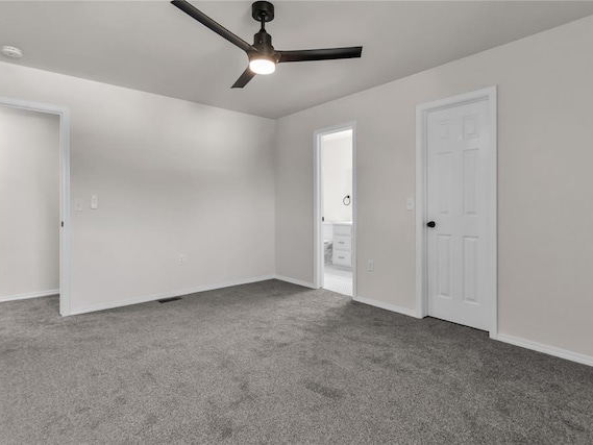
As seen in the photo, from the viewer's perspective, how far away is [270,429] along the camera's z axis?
1.69 m

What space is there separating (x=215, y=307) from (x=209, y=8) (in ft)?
9.23

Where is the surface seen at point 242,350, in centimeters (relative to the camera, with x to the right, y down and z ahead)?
(-42, 99, 262)

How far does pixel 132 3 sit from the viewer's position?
87.6 inches

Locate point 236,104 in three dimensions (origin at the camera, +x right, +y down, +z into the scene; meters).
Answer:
(-0.78, -1.53, 4.40)

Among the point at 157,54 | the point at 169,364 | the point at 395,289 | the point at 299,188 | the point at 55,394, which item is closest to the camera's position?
the point at 55,394

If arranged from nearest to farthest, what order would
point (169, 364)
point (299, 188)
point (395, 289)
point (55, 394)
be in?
point (55, 394)
point (169, 364)
point (395, 289)
point (299, 188)

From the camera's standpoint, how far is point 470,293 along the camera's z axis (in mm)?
3057

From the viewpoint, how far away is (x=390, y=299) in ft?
11.9

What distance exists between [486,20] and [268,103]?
103 inches

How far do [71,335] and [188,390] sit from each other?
5.27ft

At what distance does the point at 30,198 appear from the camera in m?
4.36

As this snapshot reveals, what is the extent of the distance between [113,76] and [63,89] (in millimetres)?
520

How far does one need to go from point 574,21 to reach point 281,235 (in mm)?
3894

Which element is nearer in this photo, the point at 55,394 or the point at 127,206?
the point at 55,394

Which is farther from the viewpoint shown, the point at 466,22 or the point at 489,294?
the point at 489,294

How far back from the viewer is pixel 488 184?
2.83 m

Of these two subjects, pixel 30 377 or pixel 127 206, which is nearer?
pixel 30 377

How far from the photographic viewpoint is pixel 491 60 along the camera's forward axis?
278 centimetres

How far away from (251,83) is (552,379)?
3.60m

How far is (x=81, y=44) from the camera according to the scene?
279 cm

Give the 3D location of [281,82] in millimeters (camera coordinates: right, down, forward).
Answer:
(-149, -1473, 3554)

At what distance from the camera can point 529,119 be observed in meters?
2.57
